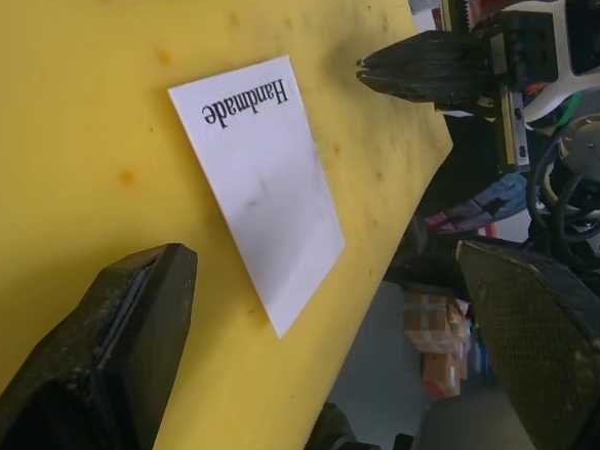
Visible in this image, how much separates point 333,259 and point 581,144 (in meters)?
0.229

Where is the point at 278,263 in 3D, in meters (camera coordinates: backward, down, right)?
(-0.134, 0.013, -0.007)

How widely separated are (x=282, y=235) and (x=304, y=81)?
7.3 centimetres

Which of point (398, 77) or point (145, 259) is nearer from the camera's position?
point (145, 259)

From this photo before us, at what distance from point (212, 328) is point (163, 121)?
0.188 ft

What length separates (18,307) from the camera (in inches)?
2.96

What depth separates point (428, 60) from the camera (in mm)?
193

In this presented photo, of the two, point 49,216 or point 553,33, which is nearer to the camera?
point 49,216

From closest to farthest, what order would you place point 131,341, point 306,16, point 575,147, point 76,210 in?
point 131,341 < point 76,210 < point 306,16 < point 575,147

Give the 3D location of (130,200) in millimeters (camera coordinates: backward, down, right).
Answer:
(-96, -6, -41)

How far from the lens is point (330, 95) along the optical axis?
0.192 metres

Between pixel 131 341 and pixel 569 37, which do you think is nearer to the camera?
pixel 131 341

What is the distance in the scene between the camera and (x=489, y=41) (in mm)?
204

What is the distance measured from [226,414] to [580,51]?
0.217 m

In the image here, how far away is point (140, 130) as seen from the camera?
0.325 ft

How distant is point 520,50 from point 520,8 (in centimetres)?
2.4

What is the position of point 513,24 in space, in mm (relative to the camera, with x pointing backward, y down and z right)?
(-195, -97, 103)

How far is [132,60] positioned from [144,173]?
2.9 cm

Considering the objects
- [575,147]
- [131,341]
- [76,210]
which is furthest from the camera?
[575,147]

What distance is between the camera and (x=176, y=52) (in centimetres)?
11.1

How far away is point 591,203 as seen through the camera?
295mm

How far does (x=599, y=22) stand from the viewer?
7.11 inches

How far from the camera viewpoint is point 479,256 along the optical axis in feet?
0.316
